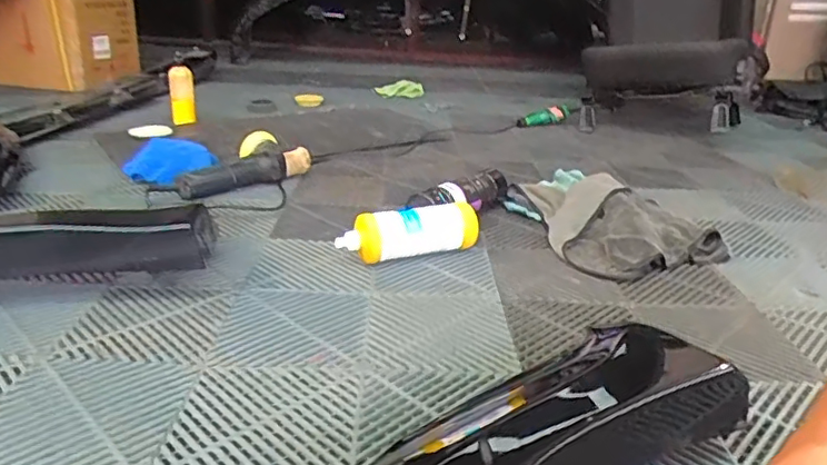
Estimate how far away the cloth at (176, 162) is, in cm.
145.5
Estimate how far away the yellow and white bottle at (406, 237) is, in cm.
109.5
